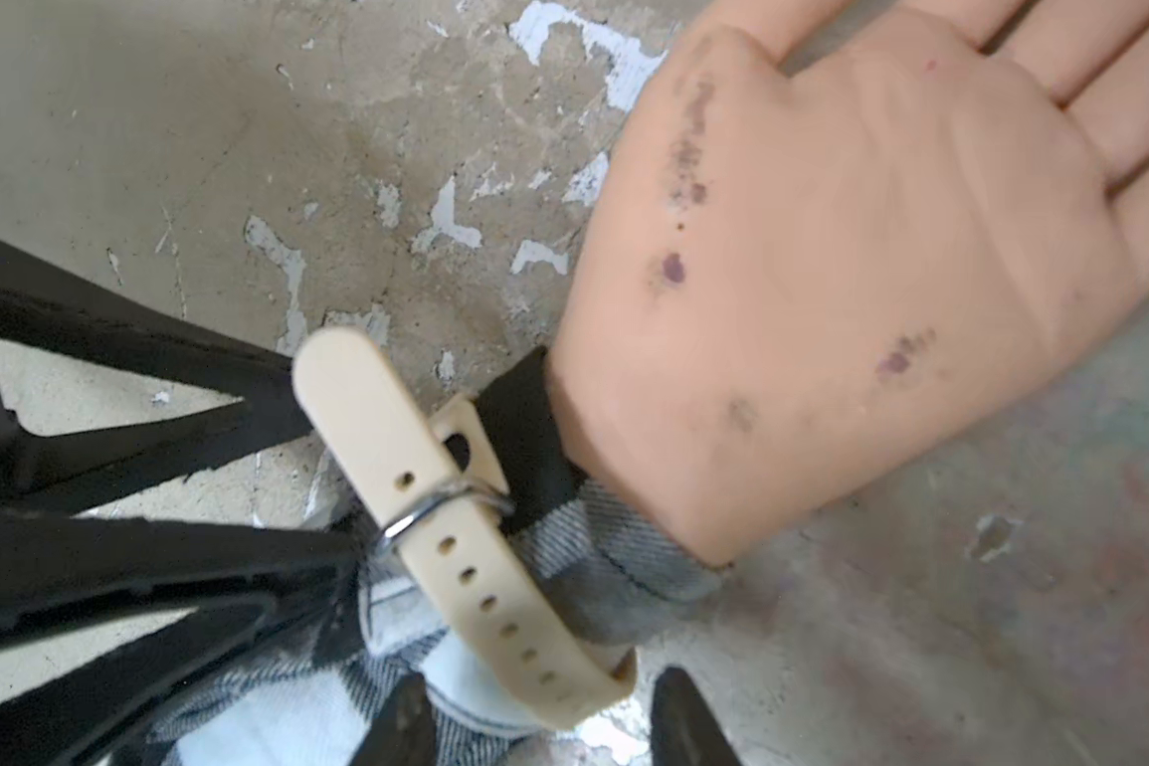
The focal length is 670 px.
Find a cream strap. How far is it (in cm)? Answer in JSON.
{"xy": [356, 400], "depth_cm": 10.0}
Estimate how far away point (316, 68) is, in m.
0.220
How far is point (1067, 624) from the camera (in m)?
0.124
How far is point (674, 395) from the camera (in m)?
0.112
